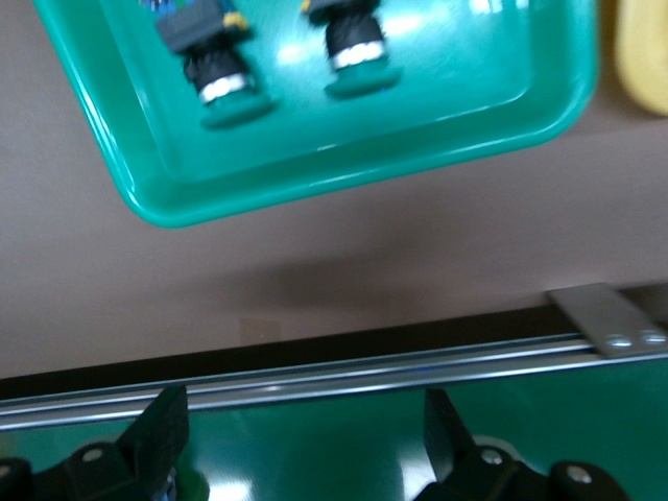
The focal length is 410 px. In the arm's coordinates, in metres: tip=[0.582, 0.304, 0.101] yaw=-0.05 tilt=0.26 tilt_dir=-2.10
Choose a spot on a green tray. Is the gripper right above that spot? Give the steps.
Green tray: pixel (499, 75)
Where the gripper would land: (338, 287)
Offset right in the picture ≈ 0.085 m
Offset up in the picture ≈ 0.126 m
Picture right, in the arm's axes = (cos(yaw), sin(yaw)) = (cos(-0.05), sin(-0.05)) = (0.999, -0.050)
Picture up, in the arm's axes = (-sin(yaw), cos(yaw)) = (0.050, 0.999)
Move = offset right · picture right + offset up · picture up = 0.085 · (0.999, -0.050) + 0.126 · (0.050, 0.999) = (0.091, 0.122) m
Target = tip + move = (0.582, 0.304) + (0.091, 0.122) = (0.673, 0.426) m
Distance to move = √(0.091² + 0.122²) = 0.152 m
Lined up (within 0.02 m)? 0.152 ≥ 0.02, so no
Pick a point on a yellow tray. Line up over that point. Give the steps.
Yellow tray: pixel (643, 18)
Where the gripper would land: (338, 287)
Offset right in the picture ≈ 0.133 m
Offset up in the picture ≈ 0.146 m
Picture right, in the arm's axes = (cos(yaw), sin(yaw)) = (cos(-0.05), sin(-0.05)) = (0.999, -0.050)
Picture up, in the arm's axes = (-sin(yaw), cos(yaw)) = (0.050, 0.999)
Move = offset right · picture right + offset up · picture up = 0.133 · (0.999, -0.050) + 0.146 · (0.050, 0.999) = (0.140, 0.139) m
Target = tip + move = (0.582, 0.304) + (0.140, 0.139) = (0.722, 0.443) m
Distance to move = √(0.140² + 0.139²) = 0.197 m
Already lined up (within 0.02 m)? 0.197 ≥ 0.02, so no
